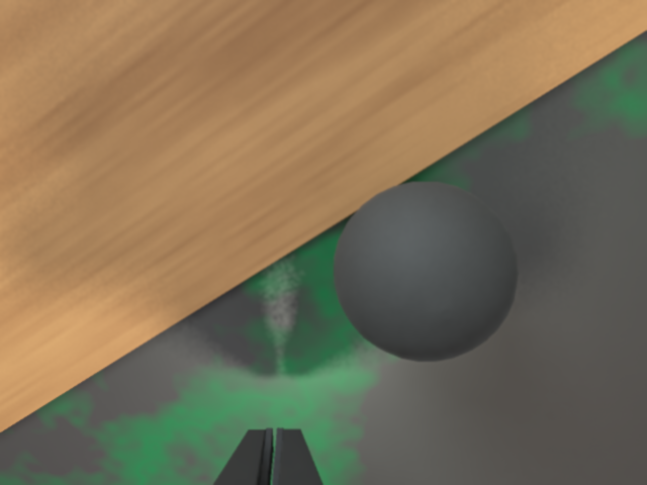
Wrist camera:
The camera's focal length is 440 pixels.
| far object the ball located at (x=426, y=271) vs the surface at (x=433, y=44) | surface at (x=433, y=44) |
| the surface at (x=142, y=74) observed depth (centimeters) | 11.1 |
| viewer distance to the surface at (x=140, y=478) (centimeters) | 15.9 |
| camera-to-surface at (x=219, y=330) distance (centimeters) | 13.8 |
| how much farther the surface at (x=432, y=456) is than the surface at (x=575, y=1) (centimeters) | 5.1 |
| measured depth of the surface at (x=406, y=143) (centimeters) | 11.8 |
